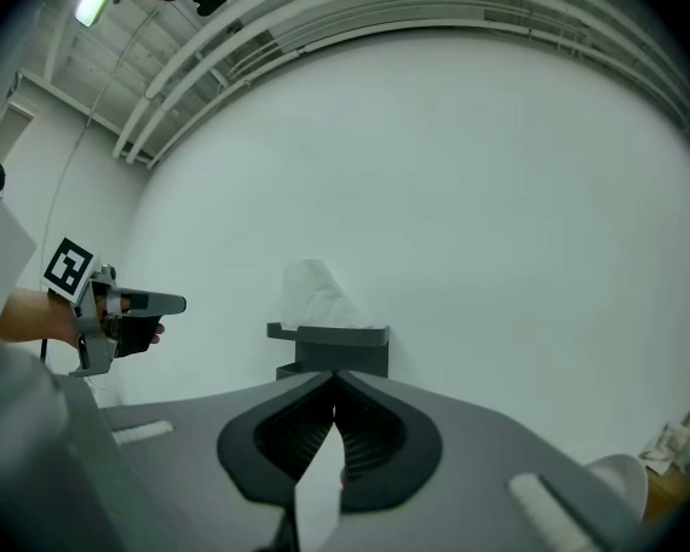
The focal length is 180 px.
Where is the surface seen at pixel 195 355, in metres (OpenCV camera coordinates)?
(-0.463, 0.242, 0.440)

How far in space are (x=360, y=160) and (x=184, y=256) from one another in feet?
2.150

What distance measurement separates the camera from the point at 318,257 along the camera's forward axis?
0.369 metres

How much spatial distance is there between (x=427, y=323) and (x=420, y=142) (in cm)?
39.7

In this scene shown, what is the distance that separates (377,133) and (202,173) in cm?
70.8

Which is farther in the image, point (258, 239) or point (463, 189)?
point (258, 239)

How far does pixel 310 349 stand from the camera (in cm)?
34.7

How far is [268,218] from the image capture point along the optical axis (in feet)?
1.420

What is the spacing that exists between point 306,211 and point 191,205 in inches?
22.14

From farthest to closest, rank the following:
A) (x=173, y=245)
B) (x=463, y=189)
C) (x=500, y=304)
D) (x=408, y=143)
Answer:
(x=173, y=245), (x=408, y=143), (x=463, y=189), (x=500, y=304)

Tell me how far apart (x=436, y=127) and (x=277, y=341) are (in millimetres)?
624

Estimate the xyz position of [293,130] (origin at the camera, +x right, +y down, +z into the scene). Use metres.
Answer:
(-0.159, -0.466, 0.486)

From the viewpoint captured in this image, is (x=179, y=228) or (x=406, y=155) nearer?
(x=406, y=155)

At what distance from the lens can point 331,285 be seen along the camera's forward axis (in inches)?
13.53

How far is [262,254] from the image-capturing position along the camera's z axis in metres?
0.415

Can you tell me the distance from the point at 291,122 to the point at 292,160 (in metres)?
0.194

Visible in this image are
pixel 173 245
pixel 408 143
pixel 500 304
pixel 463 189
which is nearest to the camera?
pixel 500 304

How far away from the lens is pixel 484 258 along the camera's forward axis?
283mm

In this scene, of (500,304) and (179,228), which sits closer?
(500,304)

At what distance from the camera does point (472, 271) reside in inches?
11.31

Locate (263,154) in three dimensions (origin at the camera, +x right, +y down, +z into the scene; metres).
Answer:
(-0.257, -0.391, 0.498)

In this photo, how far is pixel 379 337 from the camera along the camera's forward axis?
0.757 ft

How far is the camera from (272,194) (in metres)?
0.447
